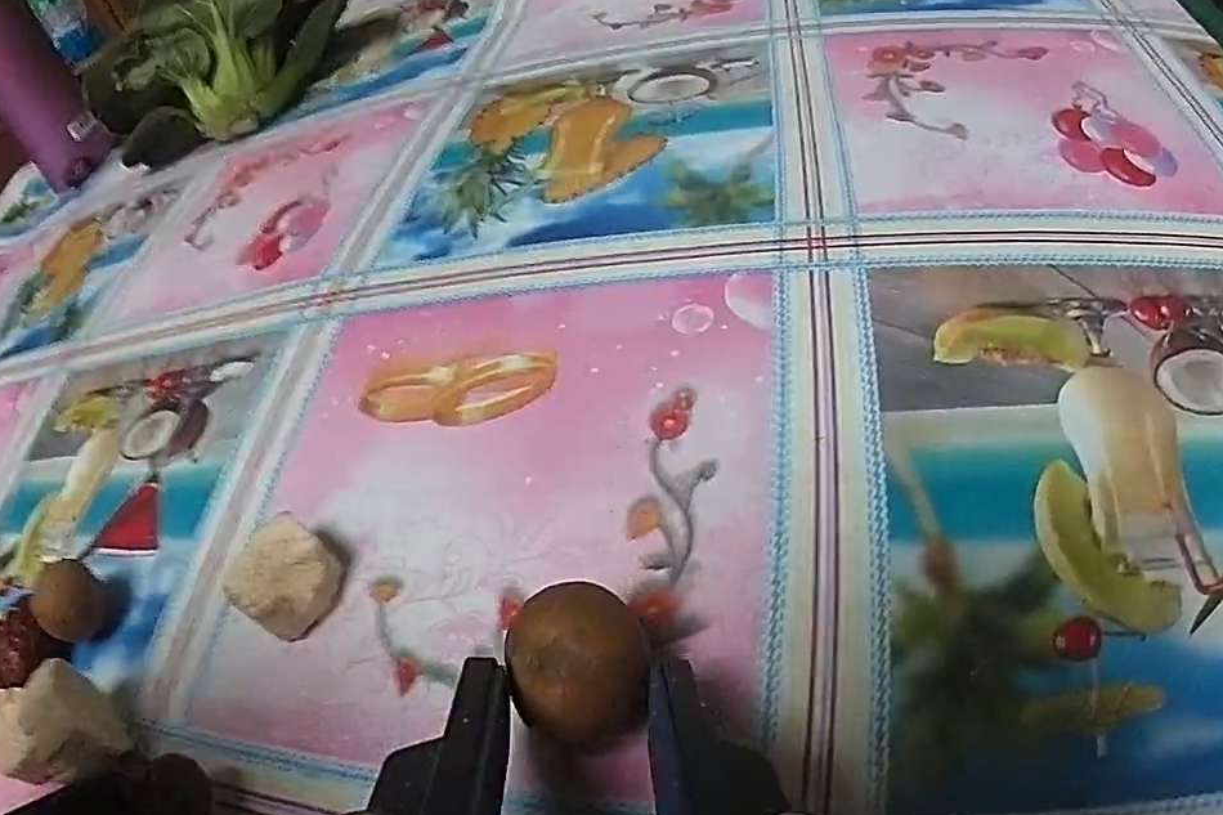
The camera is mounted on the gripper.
In the real world, how wide is the brown round fruit seen at x=574, y=637 in mm? Format: JSON Answer: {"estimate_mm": 22}
The purple flask seen at x=3, y=16 or the brown round fruit seen at x=574, y=637: which one is farther away from the camera? Format: JSON Answer: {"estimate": "purple flask"}
Quick one: depth of the pale fruit chunk seen at x=281, y=580 in mm? Format: JSON Answer: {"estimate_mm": 159}
